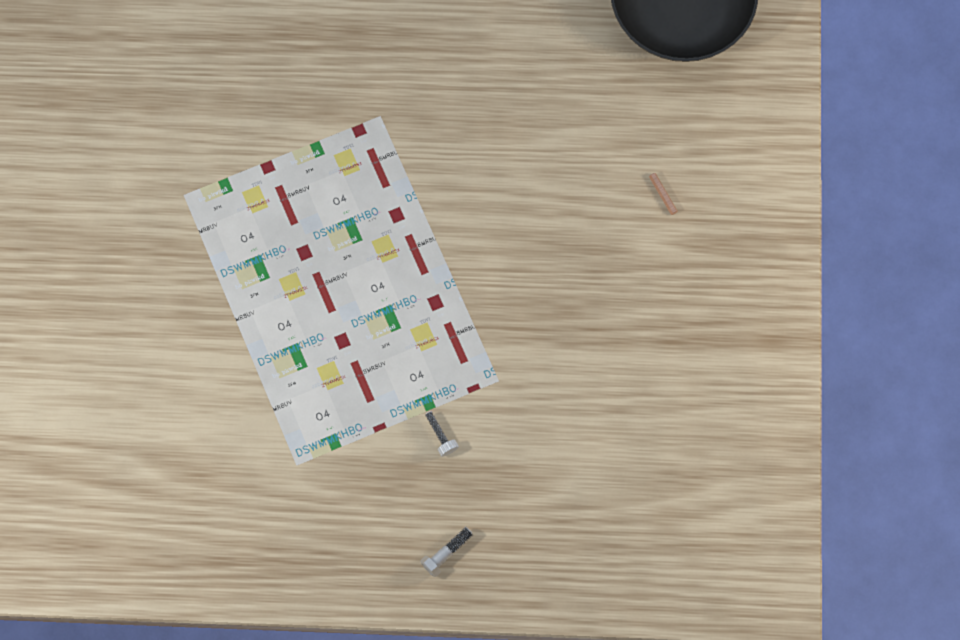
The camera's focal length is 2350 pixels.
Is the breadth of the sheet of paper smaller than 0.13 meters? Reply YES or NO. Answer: NO.
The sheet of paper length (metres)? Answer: 0.30 meters.
